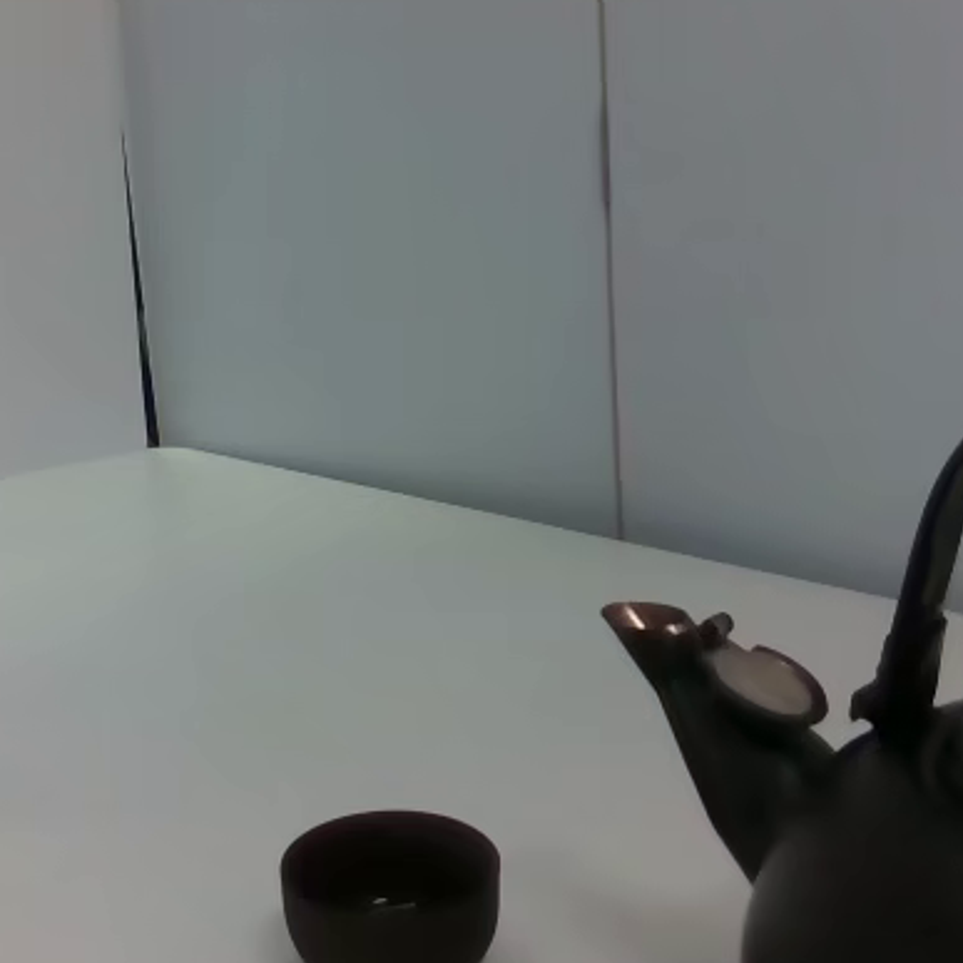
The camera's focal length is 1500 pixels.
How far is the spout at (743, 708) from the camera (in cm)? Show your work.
True size ≈ 2.9 cm
Opposite edges: (678, 743), (806, 676)
Apparent size = √((806 - 678)² + (743 - 676)²) = 144 px
Depth = focal length · true size / apparent size = 1500 · 2.9 / 144 = 30.2 cm
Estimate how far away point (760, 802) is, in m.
0.295
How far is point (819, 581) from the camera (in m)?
0.631
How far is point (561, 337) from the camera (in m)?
0.721
